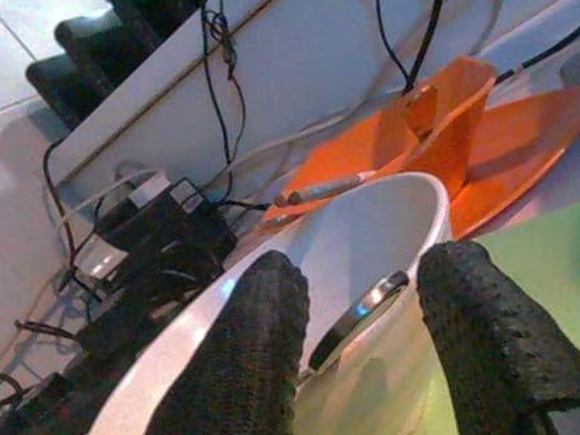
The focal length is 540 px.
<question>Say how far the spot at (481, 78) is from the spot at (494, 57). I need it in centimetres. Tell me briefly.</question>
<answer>Roughly 16.8 cm in a straight line.</answer>
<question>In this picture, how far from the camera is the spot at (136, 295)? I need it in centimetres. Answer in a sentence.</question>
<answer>I'd estimate 48.2 cm.</answer>
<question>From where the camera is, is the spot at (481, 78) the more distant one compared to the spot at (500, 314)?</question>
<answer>yes</answer>
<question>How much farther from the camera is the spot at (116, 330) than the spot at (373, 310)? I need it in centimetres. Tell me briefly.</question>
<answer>34.0 cm farther.</answer>
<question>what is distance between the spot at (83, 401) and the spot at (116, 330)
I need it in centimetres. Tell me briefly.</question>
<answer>Around 7.5 cm, point to point.</answer>
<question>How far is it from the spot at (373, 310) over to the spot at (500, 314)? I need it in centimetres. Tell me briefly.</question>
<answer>Around 4.4 cm.</answer>
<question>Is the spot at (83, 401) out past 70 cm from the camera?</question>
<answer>no</answer>
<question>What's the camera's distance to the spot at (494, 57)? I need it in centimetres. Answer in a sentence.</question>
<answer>That's 49.1 cm.</answer>
